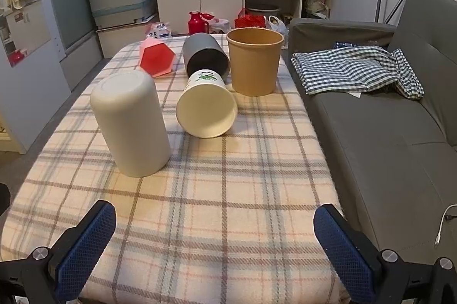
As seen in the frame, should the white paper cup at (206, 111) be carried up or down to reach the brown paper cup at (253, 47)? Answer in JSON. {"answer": "up"}
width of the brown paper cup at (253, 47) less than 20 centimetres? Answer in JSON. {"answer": true}
